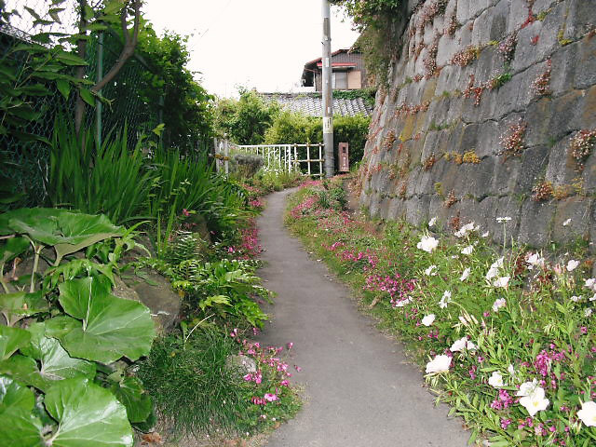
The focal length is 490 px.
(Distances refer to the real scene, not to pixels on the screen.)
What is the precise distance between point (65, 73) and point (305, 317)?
2.81 m

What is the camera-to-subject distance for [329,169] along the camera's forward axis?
1543cm

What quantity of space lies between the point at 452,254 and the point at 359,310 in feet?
3.29

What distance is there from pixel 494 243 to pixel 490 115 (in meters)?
1.42

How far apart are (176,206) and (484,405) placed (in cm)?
337

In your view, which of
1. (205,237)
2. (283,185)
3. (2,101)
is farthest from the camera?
(283,185)

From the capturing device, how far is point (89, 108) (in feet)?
13.2

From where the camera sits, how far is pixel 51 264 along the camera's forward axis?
232 cm

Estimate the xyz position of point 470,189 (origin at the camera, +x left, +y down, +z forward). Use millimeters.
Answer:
(-1768, -348, 5039)

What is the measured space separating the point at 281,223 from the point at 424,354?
6.39 meters

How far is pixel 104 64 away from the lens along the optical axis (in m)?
4.30

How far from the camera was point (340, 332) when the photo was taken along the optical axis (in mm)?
4129

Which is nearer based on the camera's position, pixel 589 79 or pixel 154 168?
pixel 589 79

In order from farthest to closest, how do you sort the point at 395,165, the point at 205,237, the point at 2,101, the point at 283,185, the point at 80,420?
the point at 283,185 → the point at 395,165 → the point at 205,237 → the point at 2,101 → the point at 80,420

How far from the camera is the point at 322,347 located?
12.5ft

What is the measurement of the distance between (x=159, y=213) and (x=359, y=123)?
14.9 metres

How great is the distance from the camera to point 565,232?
3.62 meters

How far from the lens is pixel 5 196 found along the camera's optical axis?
2.65 m

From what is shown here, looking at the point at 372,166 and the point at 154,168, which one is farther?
the point at 372,166

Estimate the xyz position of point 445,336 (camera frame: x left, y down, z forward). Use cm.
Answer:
(-102, 78, 340)

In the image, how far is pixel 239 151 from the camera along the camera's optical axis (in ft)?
52.0

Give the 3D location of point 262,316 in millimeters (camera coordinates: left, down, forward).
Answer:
(253, 655, 3480)

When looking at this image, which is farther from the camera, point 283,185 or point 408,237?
point 283,185
